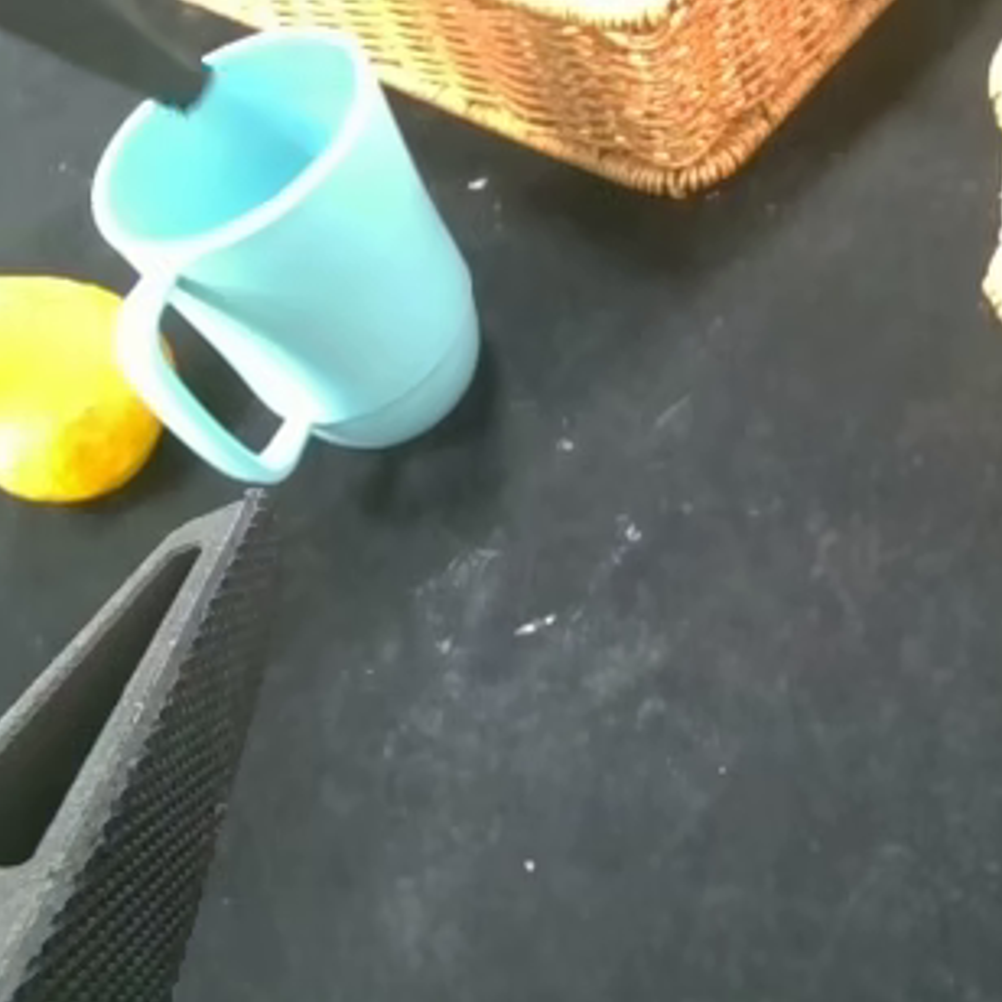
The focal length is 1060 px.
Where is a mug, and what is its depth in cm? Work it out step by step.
Location: (284, 268)
Edges: (116, 339), (424, 191)
Size in pixels = sqrt((424 - 116)**2 + (339 - 191)**2) = 342 px
True size ~ 8.9 cm
Distance from the camera = focal length * true size / size in pixels = 1060 * 8.9 / 342 = 27.6 cm
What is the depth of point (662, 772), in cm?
25.5
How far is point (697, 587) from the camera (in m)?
0.276
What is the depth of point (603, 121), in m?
0.336
